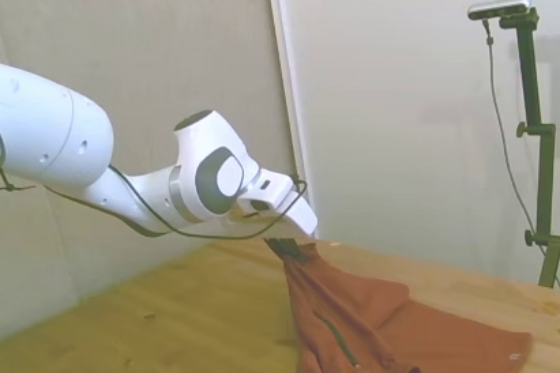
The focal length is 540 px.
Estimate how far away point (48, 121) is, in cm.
54.1
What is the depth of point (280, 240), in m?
0.954
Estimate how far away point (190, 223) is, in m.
0.804
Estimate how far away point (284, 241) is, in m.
0.950
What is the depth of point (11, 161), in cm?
53.8
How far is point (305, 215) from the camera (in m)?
0.882
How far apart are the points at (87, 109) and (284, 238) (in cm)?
44.1
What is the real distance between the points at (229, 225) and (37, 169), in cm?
45.3
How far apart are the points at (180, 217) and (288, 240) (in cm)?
22.9
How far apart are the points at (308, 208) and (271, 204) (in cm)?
6.9
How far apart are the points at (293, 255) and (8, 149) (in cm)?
54.2
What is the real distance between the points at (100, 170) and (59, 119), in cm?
8.6
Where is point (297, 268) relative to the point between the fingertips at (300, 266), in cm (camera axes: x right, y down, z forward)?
-0.4, 0.3, -1.2
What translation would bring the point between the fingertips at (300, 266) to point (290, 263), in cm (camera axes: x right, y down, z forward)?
-1.7, -0.8, -1.4
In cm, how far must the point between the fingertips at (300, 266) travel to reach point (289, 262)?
2.6
